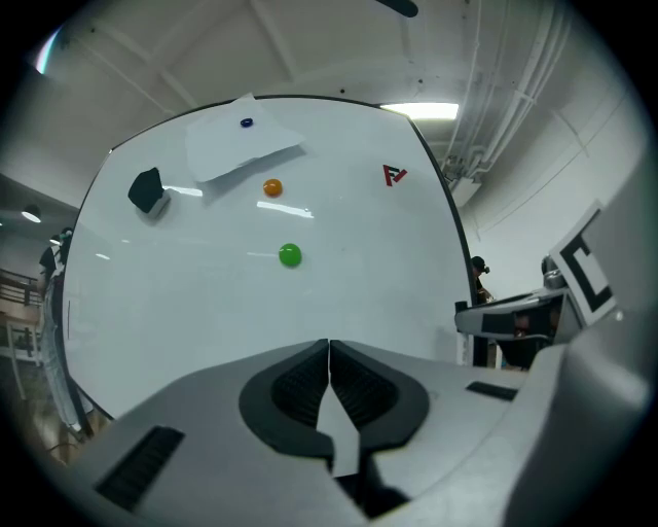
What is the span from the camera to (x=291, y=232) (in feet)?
0.723

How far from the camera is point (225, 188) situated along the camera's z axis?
0.730 ft

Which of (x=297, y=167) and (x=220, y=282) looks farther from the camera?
(x=297, y=167)

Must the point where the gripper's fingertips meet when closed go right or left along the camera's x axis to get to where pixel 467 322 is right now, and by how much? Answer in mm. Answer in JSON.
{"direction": "right", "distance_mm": 146}

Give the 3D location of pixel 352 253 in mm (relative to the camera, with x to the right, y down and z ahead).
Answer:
(34, -14, 225)

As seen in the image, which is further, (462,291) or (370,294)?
(462,291)

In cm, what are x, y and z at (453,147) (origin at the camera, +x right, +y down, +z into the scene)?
(219.8, -203.9, 190.6)

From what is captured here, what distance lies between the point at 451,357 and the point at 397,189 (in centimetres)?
32.7

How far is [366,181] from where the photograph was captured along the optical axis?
0.859ft

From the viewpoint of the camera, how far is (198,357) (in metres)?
0.162

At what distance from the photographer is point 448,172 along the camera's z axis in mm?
2196

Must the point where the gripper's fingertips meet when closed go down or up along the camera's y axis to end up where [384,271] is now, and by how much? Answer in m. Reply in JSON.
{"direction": "up", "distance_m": 0.042}

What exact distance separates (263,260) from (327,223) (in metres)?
0.108

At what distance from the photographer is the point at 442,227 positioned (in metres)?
0.265

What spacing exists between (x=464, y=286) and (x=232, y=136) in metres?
0.568

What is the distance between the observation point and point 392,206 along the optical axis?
0.256 metres

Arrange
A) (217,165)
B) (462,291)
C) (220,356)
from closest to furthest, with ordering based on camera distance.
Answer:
(220,356)
(217,165)
(462,291)

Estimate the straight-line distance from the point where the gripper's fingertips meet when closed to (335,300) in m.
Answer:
0.097

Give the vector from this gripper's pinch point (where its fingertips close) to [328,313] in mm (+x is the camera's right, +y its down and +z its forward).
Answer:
(-8, 13, 92)

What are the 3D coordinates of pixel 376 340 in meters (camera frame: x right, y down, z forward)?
(0.068, 0.108, 0.201)

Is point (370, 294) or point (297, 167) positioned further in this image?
point (297, 167)

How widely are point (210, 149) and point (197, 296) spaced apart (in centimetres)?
29.4

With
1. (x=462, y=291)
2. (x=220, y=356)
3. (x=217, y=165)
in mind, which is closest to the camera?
(x=220, y=356)

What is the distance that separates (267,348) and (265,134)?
15.34 inches

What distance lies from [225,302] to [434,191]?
0.440 meters

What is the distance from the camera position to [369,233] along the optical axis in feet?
0.777

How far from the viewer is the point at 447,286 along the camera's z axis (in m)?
0.236
